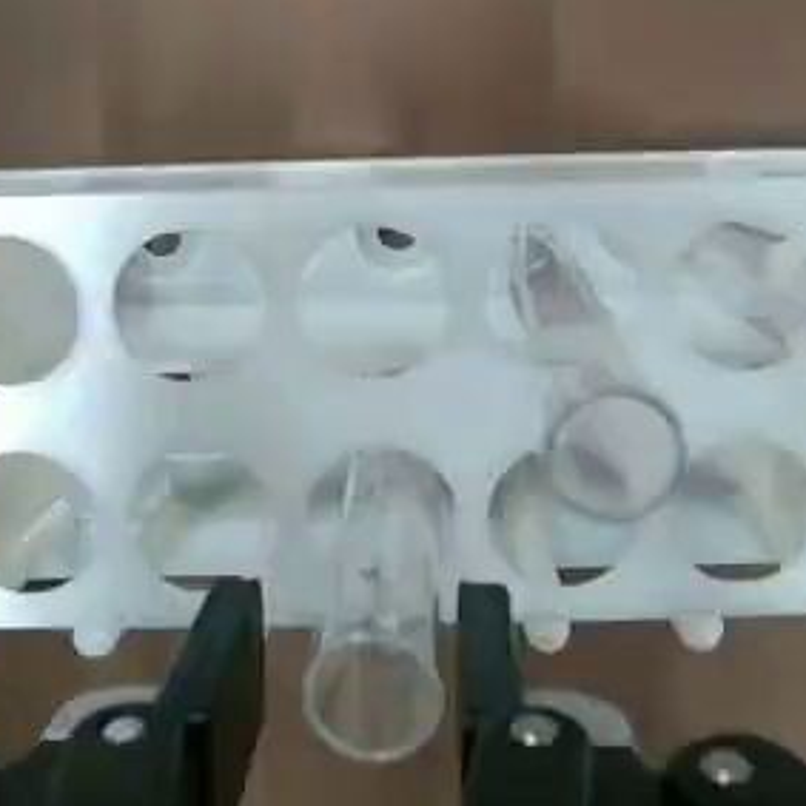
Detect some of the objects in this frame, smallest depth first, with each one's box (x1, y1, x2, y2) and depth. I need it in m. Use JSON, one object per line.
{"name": "clear test tube", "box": [302, 450, 450, 763], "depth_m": 0.136}
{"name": "clear test tube", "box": [510, 225, 686, 518], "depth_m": 0.167}

